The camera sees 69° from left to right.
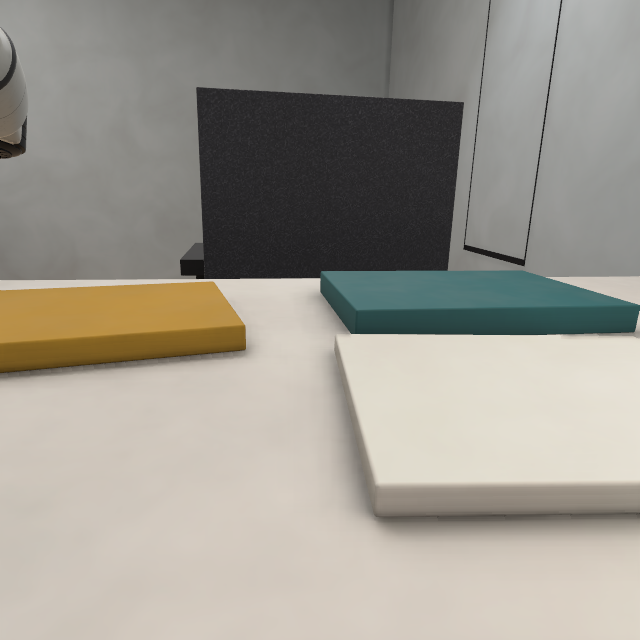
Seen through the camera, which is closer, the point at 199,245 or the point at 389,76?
the point at 199,245

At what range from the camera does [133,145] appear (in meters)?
3.63

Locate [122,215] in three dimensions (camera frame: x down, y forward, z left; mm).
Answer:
(-846, 3759, 1600)

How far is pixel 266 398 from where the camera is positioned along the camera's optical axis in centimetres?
29.1

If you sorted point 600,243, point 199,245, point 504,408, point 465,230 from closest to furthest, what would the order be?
point 504,408 → point 199,245 → point 600,243 → point 465,230

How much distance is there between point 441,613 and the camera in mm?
145

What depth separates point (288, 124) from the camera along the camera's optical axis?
0.92 m

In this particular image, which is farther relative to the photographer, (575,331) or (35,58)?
(35,58)

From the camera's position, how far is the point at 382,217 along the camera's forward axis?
1.00m

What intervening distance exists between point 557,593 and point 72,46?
4.30 metres

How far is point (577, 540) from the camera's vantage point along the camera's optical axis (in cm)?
17.7

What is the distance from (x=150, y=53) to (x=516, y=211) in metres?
2.99

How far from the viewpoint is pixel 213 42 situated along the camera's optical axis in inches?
138.96

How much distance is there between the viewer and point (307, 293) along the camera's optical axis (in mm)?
590

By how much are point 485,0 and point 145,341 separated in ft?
8.73

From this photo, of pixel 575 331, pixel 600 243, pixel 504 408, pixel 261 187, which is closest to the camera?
pixel 504 408

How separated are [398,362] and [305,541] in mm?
161

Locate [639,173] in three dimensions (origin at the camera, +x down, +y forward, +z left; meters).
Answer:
(-0.444, 1.407, -0.968)

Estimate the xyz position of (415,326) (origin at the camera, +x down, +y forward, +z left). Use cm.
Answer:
(0.6, 41.3, -8.5)

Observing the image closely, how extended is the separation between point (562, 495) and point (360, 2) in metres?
4.27

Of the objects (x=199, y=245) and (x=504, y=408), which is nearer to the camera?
(x=504, y=408)

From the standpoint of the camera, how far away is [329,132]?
93.6 centimetres

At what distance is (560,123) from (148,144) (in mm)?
3016
